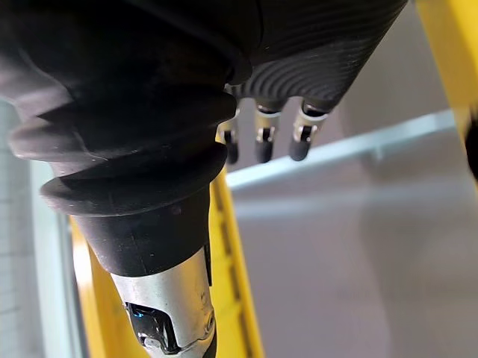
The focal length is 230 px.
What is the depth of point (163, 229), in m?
0.078
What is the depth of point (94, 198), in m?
0.061
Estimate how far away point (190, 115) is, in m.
0.058
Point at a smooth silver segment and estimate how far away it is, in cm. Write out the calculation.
Position in the image: (264, 119)
Endpoints: (255, 125), (278, 127)
Size in pixels = sqrt((278 - 255)**2 + (127 - 125)**2) = 23 px
Actual size ~ 1.8 cm
Depth = focal length * actual size / size in pixels = 230 * 1.8 / 23 = 18.0 cm
